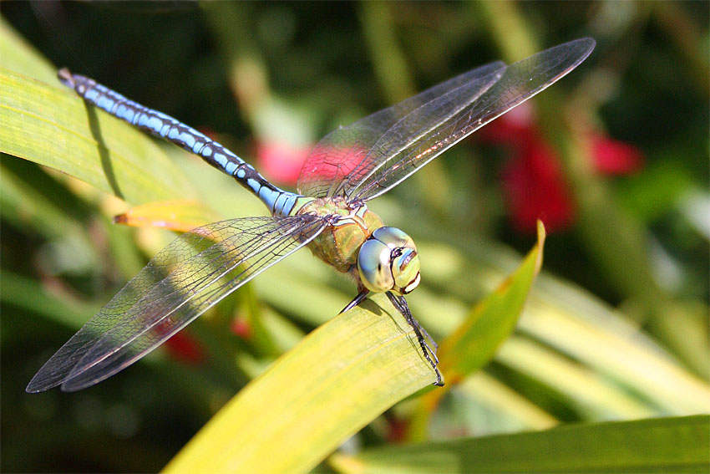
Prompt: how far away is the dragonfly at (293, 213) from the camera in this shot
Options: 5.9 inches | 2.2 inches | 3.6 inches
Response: 5.9 inches

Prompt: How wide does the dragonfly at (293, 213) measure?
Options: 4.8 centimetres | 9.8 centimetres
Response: 9.8 centimetres

